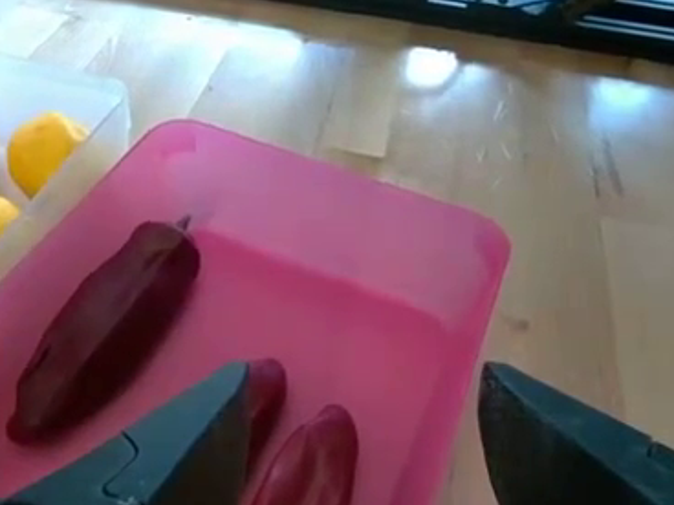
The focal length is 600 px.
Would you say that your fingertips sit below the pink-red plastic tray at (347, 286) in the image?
yes

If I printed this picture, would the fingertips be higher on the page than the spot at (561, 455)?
yes

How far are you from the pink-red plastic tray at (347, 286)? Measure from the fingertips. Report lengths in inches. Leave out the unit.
8.6

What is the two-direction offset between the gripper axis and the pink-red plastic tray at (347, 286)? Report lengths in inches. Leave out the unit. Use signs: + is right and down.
0.5, 2.1

